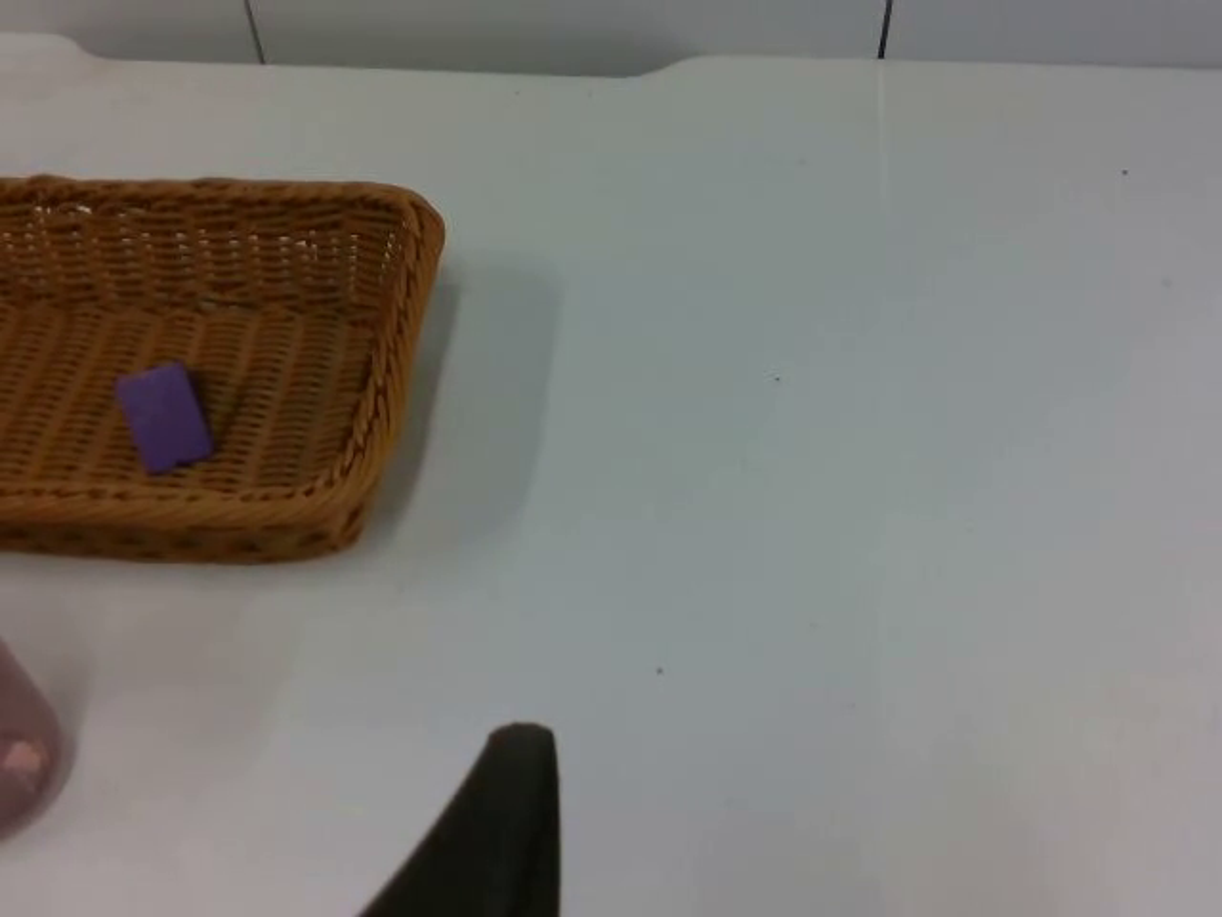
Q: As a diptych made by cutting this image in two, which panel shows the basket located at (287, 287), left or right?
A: left
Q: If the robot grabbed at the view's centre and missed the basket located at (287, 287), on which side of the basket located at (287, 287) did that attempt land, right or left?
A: right
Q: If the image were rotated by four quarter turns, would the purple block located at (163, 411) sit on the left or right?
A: left
